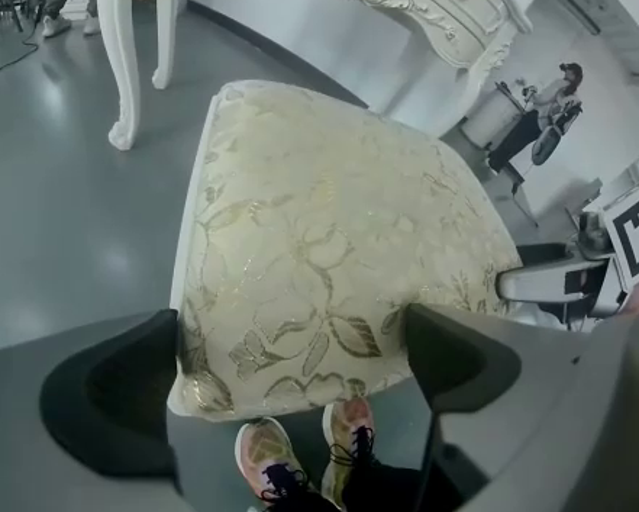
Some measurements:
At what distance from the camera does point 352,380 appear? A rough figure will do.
Roughly 10 centimeters.
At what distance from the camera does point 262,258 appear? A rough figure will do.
Roughly 10 centimeters.
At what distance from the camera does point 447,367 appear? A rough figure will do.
Roughly 8 centimeters.
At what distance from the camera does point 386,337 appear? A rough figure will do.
Roughly 11 centimeters.
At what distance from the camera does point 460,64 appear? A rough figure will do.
Roughly 38 centimeters.
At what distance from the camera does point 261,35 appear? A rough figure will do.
Roughly 96 centimeters.
